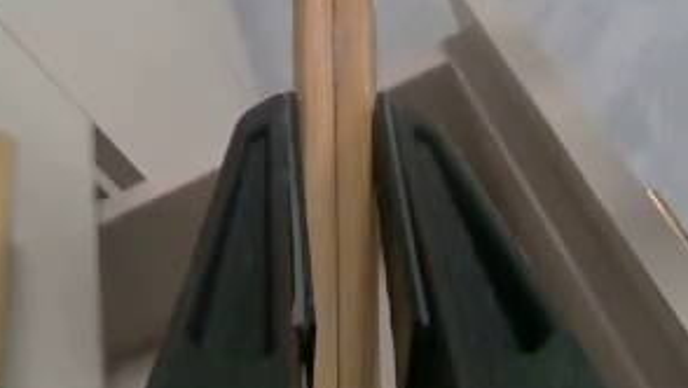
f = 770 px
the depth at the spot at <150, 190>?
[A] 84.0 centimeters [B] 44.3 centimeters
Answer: [B] 44.3 centimeters
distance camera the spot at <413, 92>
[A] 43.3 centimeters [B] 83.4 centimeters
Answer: [A] 43.3 centimeters
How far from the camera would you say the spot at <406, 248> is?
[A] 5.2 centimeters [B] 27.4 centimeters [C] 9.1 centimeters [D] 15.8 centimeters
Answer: [C] 9.1 centimeters
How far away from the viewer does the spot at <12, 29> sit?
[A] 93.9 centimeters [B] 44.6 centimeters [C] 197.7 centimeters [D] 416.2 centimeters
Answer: [B] 44.6 centimeters
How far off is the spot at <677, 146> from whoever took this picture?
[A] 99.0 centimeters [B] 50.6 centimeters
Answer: [A] 99.0 centimeters
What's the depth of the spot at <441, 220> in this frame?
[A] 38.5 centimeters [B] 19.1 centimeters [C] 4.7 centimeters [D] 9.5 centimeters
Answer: [D] 9.5 centimeters
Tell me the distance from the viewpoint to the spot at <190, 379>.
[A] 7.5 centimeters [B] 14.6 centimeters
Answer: [A] 7.5 centimeters
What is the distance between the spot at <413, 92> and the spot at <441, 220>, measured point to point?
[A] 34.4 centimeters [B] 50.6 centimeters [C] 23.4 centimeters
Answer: [A] 34.4 centimeters
